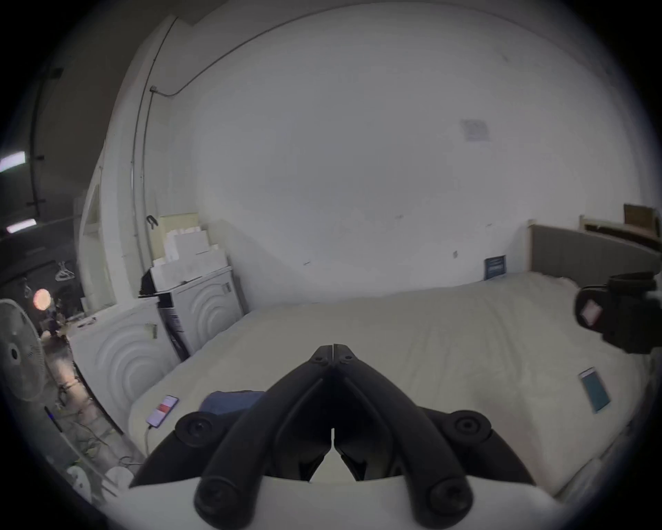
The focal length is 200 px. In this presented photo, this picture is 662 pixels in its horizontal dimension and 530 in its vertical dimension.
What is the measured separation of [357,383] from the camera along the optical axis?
0.239 feet

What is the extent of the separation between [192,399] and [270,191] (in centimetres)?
130.9

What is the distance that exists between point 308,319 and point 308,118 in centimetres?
131.9

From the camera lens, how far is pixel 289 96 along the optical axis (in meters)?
1.09

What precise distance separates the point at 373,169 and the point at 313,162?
1.309 ft

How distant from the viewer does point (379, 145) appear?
41.72 inches

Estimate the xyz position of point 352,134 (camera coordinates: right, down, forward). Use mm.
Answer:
(136, -844, 1081)

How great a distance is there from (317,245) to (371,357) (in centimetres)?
85.0

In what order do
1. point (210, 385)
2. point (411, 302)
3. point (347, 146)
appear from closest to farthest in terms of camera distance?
point (210, 385)
point (411, 302)
point (347, 146)

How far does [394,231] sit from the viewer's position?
1.17 metres

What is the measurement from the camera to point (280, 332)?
942 millimetres

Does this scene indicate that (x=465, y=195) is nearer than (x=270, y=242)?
Yes

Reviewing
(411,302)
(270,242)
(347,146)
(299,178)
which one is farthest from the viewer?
(270,242)

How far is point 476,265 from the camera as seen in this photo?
1.06 metres

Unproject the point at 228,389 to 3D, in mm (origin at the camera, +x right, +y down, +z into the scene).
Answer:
(-370, 444, 552)

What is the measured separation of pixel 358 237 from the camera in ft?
4.03

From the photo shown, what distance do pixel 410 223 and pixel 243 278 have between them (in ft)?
4.36

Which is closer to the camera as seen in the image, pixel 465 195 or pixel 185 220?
pixel 465 195

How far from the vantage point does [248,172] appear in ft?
4.30

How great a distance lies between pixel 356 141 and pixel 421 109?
0.51 m

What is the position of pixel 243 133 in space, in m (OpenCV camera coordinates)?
(-0.702, -1.065, 1.242)

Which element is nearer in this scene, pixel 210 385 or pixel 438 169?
pixel 210 385

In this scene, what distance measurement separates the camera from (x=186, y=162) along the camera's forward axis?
1.43 metres
